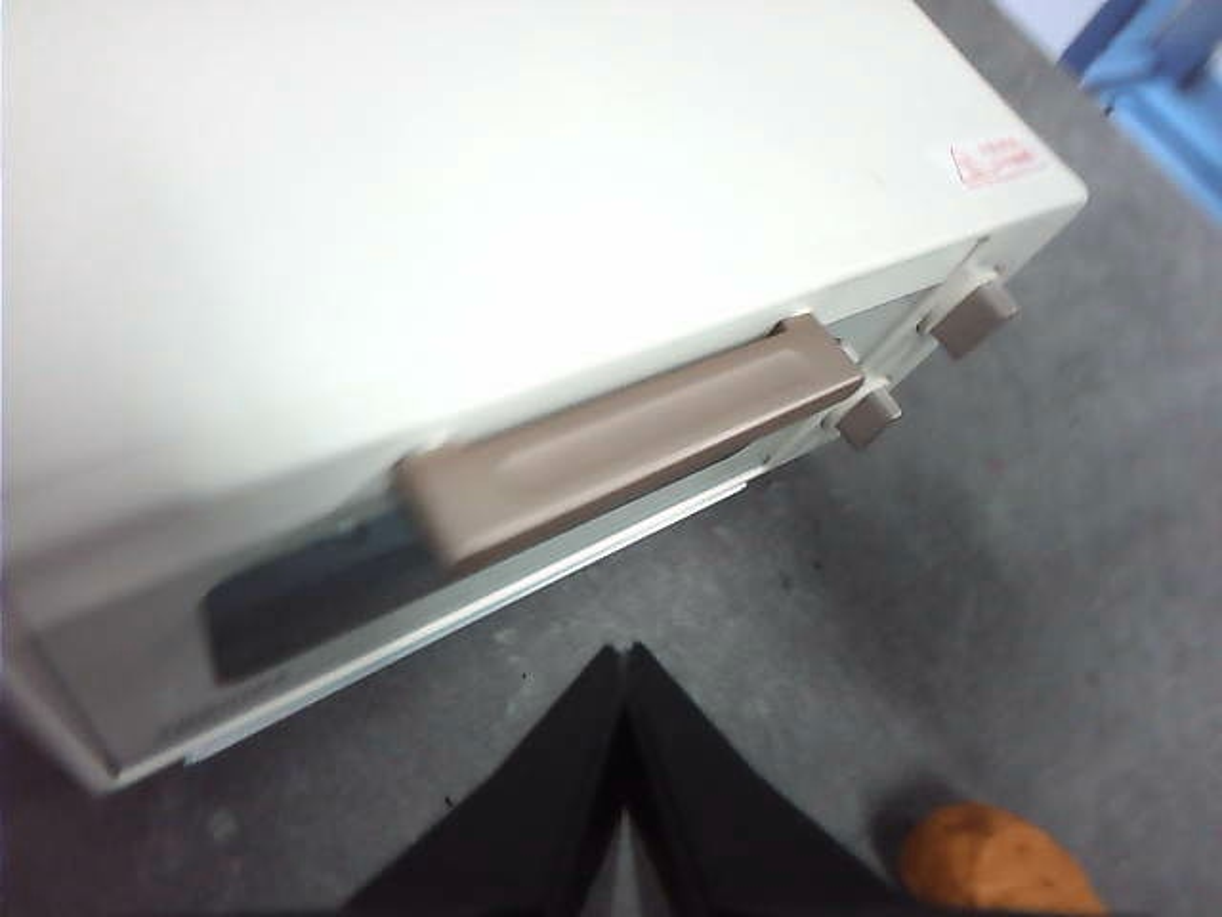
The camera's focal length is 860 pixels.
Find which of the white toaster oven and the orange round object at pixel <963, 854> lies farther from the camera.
the orange round object
